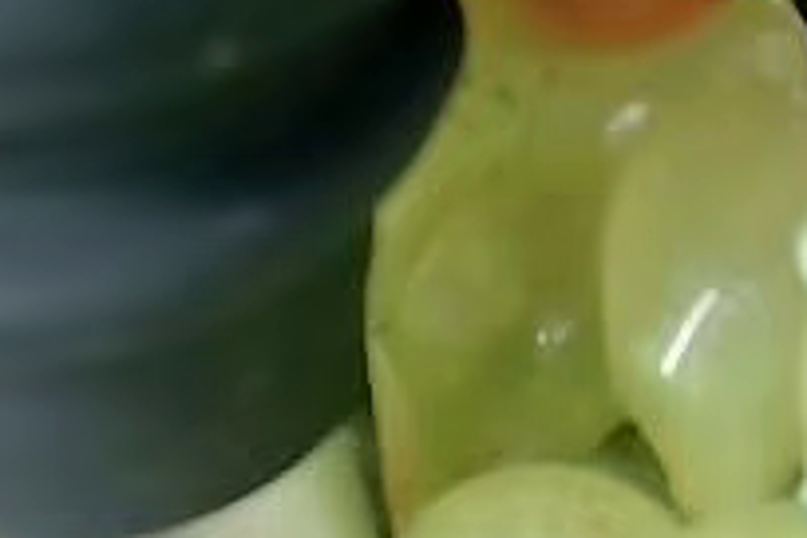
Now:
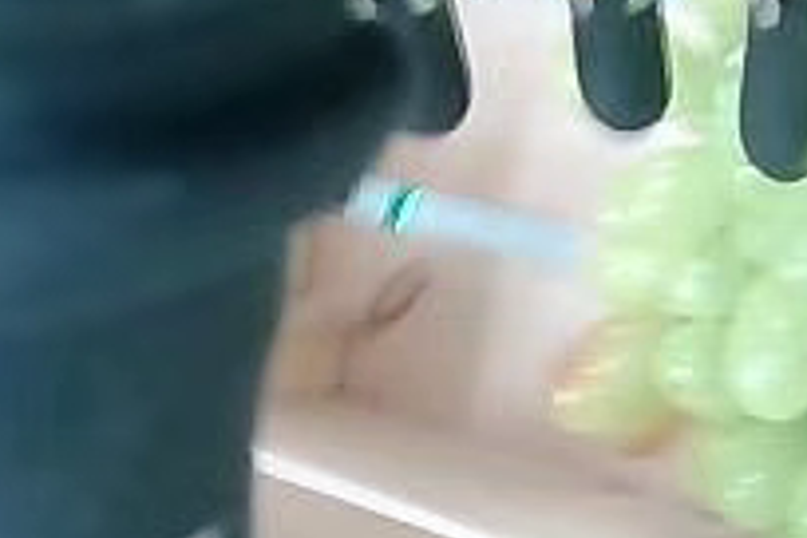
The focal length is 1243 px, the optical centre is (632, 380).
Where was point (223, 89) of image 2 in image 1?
on the gripper
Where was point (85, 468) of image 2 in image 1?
on the gripper
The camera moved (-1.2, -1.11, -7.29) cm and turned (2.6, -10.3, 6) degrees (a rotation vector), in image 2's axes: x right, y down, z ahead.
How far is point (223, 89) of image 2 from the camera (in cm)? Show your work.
In image 1: it moves with the camera, so can't triangulate
Depth by eye: about 5.4 cm
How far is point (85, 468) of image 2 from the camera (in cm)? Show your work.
In image 1: it moves with the camera, so can't triangulate
Depth by eye: about 6.1 cm
